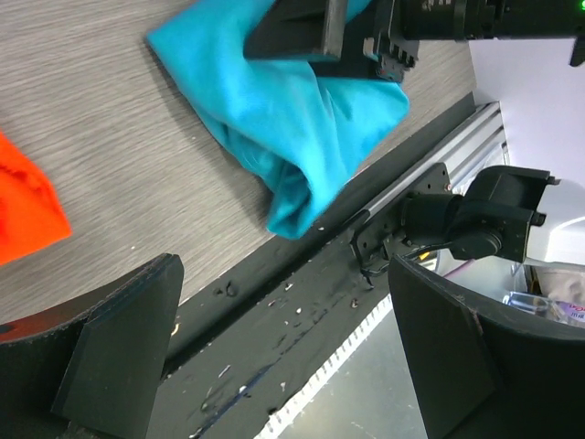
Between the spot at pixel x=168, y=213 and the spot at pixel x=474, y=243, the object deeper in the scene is the spot at pixel x=474, y=243.
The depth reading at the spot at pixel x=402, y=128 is 436 millimeters.
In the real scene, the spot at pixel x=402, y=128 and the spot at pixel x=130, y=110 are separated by 313 millimeters, point to point.
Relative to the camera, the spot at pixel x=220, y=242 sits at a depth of 294 millimeters.
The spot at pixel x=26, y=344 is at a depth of 62 millimeters.
